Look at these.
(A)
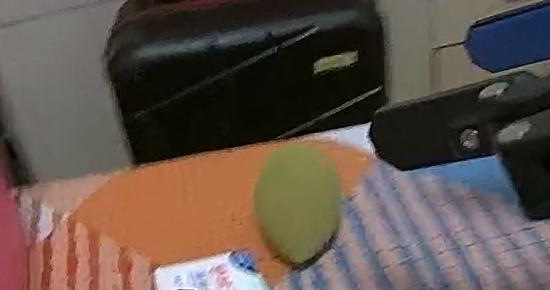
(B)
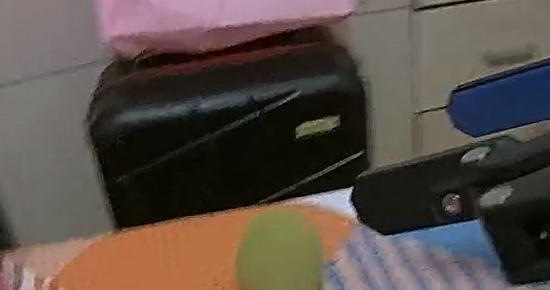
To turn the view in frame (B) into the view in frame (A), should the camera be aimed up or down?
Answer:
down
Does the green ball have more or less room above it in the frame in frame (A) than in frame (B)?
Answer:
less
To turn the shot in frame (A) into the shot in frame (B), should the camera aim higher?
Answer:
yes
